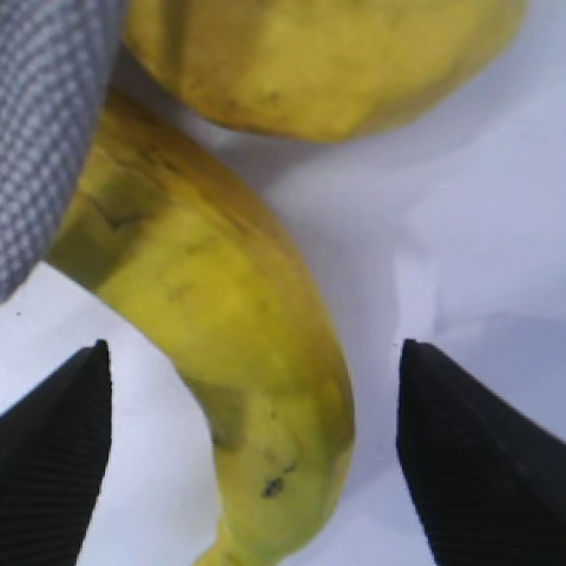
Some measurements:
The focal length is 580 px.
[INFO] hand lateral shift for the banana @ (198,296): left: 1 centimetre
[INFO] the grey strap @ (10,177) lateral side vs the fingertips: left
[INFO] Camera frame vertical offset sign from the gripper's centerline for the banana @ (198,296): up
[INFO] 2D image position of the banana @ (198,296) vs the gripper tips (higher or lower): higher
